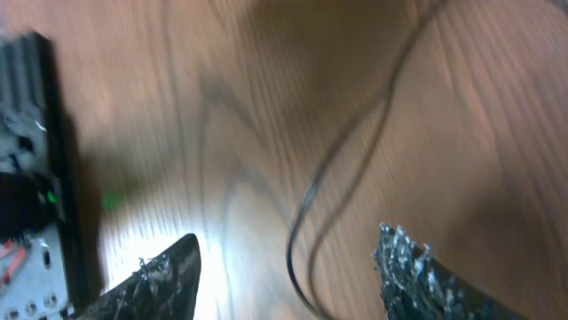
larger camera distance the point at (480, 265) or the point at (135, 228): The point at (135, 228)
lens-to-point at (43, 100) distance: 309 mm
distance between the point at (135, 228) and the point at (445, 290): 284 mm
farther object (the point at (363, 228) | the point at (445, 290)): The point at (363, 228)
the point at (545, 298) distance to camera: 225 mm
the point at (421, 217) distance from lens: 249 mm
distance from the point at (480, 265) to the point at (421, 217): 58 mm
